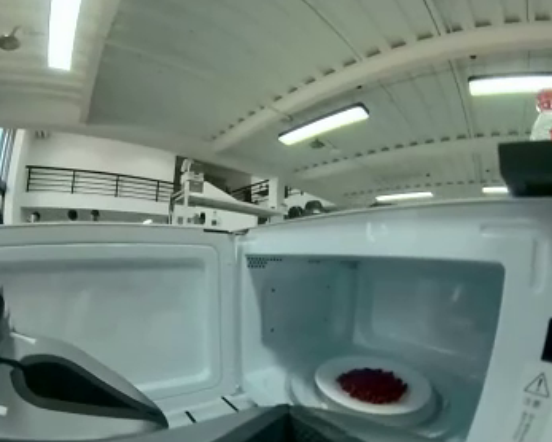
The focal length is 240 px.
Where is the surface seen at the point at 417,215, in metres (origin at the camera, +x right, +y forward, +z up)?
(0.089, 0.141, 0.007)

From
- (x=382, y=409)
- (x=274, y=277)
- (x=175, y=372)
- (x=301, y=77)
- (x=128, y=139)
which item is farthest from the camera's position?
(x=128, y=139)

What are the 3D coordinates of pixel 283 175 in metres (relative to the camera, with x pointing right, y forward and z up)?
(0.148, 4.715, 0.871)

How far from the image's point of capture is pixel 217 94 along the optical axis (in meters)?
2.73

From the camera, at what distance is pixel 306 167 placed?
15.332 ft

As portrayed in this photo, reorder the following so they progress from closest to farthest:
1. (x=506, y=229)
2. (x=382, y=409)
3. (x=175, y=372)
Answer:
(x=506, y=229) → (x=382, y=409) → (x=175, y=372)

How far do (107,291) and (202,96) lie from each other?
9.869 feet

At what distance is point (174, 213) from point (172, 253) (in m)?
3.26

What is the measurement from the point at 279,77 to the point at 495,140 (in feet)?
9.56

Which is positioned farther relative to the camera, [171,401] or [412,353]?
[412,353]

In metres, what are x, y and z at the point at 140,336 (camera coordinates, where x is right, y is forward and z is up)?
(-0.174, 0.258, -0.136)

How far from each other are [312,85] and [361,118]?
1.997 feet

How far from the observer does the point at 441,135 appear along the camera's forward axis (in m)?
2.98

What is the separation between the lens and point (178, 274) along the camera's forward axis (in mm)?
293

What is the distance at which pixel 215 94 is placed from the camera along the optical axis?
2735mm

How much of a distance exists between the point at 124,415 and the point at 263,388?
0.23 m

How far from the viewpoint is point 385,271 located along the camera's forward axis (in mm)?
436

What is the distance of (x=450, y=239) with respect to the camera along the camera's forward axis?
122 mm

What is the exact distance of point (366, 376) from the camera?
271 mm

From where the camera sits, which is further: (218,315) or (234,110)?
(234,110)

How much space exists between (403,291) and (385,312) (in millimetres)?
59

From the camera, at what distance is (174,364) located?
27.1 centimetres

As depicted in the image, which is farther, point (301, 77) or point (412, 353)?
point (301, 77)
